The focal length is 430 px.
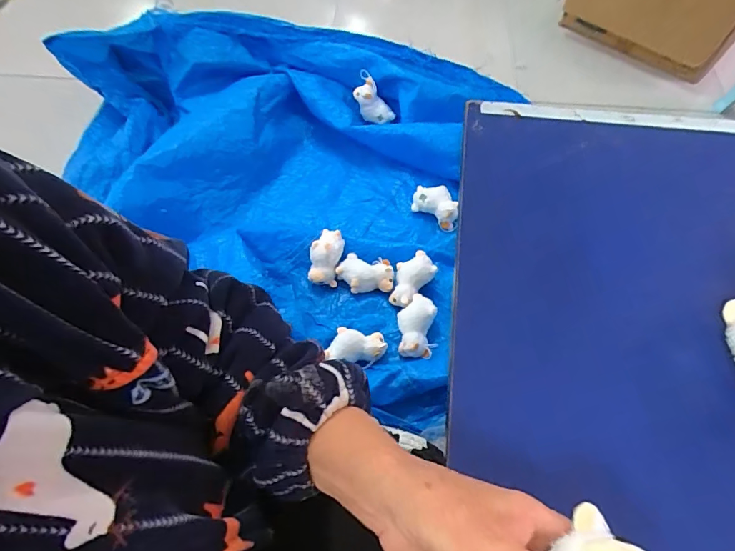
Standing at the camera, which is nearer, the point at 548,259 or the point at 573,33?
the point at 548,259

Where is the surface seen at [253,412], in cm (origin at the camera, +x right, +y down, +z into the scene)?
(-7.4, 8.9, 27.7)

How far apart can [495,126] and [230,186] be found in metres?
0.702

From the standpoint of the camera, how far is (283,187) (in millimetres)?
1068

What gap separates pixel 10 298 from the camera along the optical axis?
0.178m

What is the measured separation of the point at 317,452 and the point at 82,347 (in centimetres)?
14.1

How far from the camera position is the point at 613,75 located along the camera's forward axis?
1.421 metres

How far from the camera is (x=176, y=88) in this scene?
112.0cm

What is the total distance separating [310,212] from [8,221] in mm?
867

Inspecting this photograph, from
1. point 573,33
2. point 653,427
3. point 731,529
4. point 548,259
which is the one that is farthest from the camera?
point 573,33

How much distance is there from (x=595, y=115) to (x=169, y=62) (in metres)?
1.012

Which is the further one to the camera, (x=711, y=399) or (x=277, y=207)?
(x=277, y=207)

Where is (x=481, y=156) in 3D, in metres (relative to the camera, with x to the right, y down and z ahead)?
(0.114, -0.118, 0.428)

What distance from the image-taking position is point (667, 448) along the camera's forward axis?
0.987ft

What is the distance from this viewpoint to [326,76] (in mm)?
1109

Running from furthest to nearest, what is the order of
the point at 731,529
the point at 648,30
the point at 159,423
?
the point at 648,30, the point at 731,529, the point at 159,423

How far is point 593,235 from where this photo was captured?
1.273 ft

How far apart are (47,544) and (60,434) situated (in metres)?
0.044

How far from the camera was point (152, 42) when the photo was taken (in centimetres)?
102.9

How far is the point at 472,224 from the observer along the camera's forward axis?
39.3cm

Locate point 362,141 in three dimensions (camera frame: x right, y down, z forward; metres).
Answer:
(-0.014, -0.338, 1.083)

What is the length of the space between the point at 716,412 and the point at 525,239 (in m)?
0.187

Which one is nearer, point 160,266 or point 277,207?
point 160,266
